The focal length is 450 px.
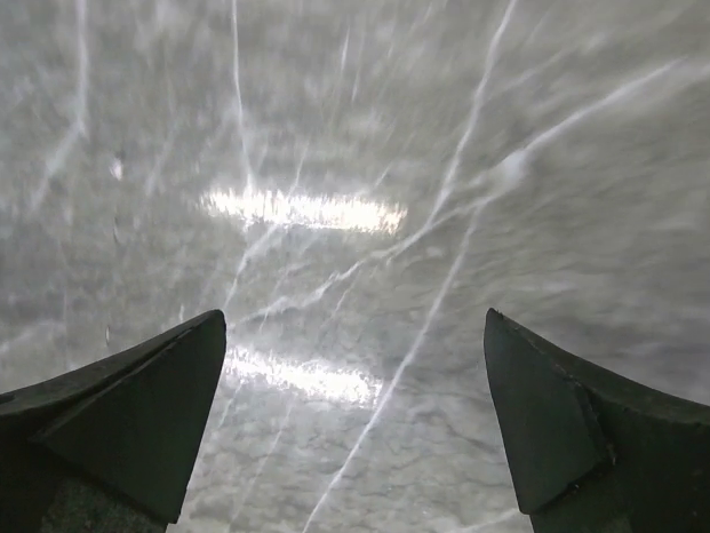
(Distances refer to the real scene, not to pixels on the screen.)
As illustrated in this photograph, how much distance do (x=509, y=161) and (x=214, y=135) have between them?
0.538ft

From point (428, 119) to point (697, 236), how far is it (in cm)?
13.5

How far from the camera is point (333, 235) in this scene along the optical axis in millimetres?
242

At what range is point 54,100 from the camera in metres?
0.293

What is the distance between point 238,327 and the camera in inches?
10.21

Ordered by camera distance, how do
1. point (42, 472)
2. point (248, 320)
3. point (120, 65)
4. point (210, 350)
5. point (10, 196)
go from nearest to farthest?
point (42, 472) → point (210, 350) → point (248, 320) → point (120, 65) → point (10, 196)

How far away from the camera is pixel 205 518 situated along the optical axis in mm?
269

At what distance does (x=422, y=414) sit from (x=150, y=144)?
0.222 meters

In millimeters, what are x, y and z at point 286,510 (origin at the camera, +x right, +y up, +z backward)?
(-39, -138, -254)

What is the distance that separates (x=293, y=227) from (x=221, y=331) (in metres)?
0.107

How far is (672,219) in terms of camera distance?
19.6 centimetres

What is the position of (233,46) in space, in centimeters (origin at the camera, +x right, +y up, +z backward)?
(-6.9, 12.5, -25.6)

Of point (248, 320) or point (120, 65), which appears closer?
point (248, 320)

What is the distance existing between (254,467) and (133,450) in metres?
0.182

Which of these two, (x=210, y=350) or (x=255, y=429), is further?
(x=255, y=429)

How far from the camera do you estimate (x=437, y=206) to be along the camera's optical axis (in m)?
0.226

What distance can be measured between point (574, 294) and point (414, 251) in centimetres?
7.9

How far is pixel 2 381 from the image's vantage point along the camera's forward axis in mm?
312

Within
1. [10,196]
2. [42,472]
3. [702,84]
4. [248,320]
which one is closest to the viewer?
[42,472]

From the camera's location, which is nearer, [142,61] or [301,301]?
[301,301]

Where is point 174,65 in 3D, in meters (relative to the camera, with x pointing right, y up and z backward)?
(-0.107, 0.118, -0.267)

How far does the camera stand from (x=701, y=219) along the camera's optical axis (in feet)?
0.633

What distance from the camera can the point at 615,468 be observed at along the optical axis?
6.8cm
